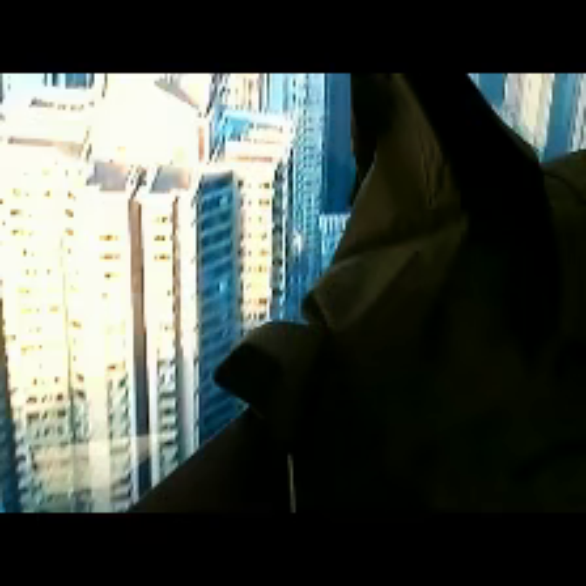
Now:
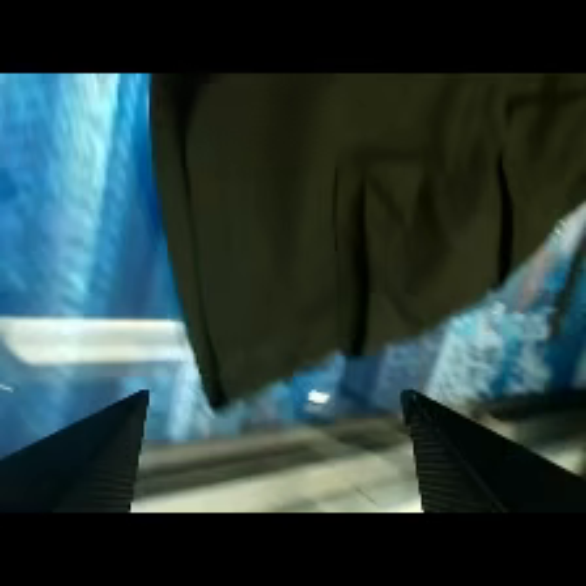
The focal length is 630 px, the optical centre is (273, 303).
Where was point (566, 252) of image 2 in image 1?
out of view
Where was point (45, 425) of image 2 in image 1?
out of view
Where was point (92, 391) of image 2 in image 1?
out of view
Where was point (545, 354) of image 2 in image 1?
out of view
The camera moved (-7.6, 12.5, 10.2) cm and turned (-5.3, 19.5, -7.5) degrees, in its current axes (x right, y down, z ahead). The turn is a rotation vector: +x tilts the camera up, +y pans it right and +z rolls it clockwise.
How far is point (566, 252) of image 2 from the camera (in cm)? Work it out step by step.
Match in image 1: out of view, so can't triangulate
Estimated depth ≈ 51.6 cm
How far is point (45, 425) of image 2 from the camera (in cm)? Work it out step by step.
Match in image 1: out of view, so can't triangulate
Estimated depth ≈ 27.9 cm
